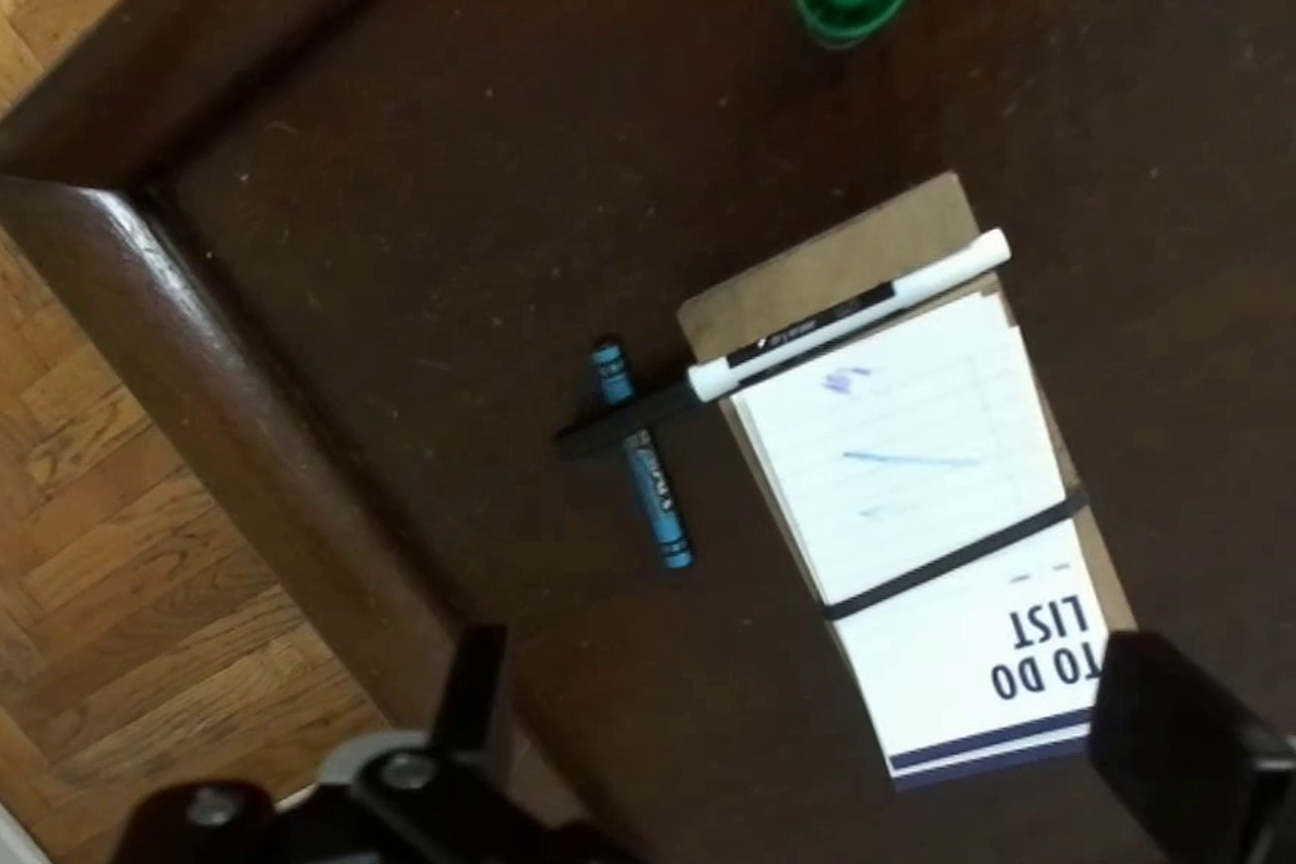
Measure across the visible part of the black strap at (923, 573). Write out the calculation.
Actual size ≈ 7.8 cm
Endpoints: (827, 619), (1085, 497)
Apparent size = √((1085 − 827)² + (619 − 497)²) = 285 px
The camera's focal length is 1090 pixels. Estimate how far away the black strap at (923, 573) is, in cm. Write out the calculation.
Depth = focal length × actual size / apparent size = 1090 × 7.8 / 285 = 29.8 cm
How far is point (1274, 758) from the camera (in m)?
0.123
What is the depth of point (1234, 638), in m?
0.324
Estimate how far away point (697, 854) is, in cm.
39.4
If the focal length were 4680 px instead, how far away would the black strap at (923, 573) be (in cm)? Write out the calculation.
Depth = focal length × actual size / apparent size = 4680 × 7.8 / 285 = 128.1 cm
